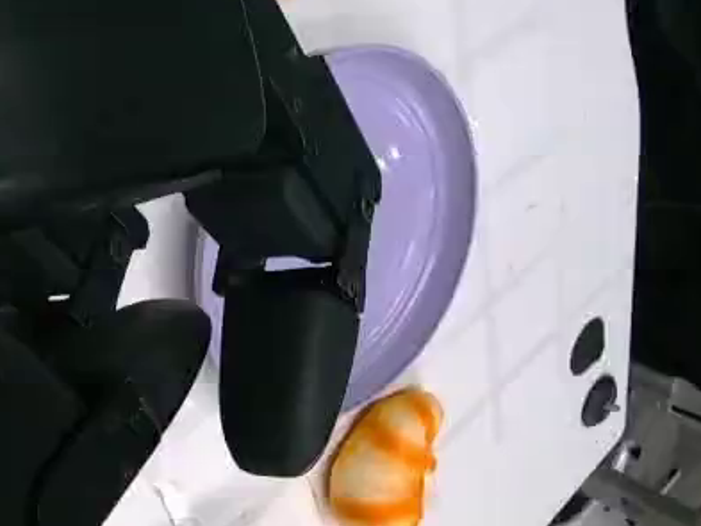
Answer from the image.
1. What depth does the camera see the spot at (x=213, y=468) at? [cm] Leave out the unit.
37.0
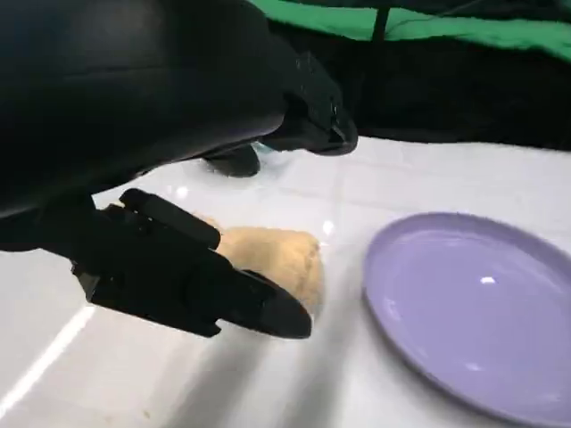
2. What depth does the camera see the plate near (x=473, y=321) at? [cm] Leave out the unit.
27.9
